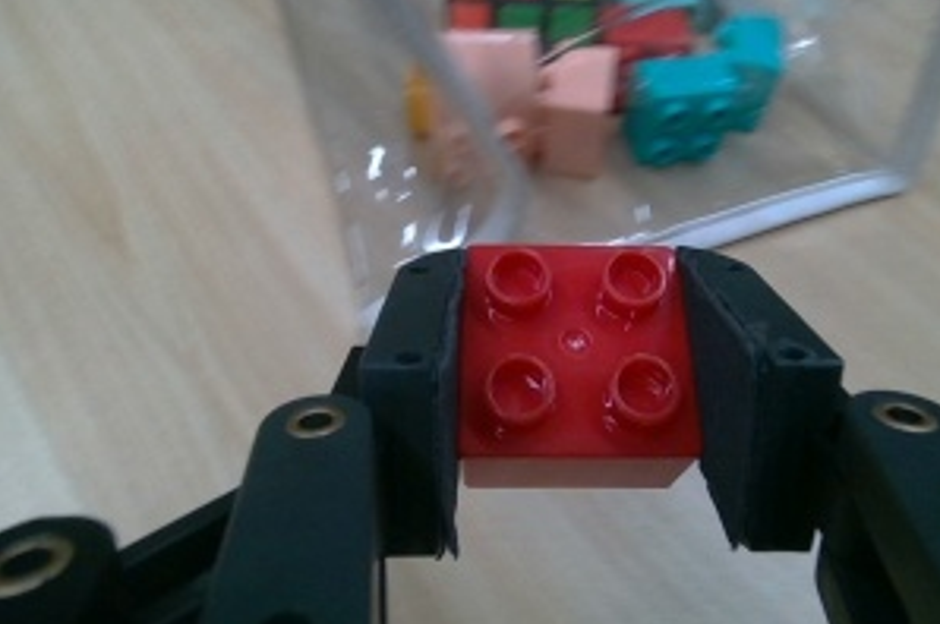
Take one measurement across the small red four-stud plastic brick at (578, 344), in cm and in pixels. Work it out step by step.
Real size ≈ 3.4 cm
Edge pixels: (578, 247), (578, 483)
Size in pixels = 483 − 247 = 236 px
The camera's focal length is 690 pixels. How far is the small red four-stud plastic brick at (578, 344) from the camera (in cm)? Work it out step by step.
Depth = focal length × real size / size in pixels = 690 × 3.4 / 236 = 9.9 cm
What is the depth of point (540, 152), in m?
0.232
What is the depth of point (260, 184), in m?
0.229
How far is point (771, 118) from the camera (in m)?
0.271
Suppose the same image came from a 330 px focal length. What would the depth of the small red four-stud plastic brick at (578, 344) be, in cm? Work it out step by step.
Depth = focal length × real size / size in pixels = 330 × 3.4 / 236 = 4.8 cm
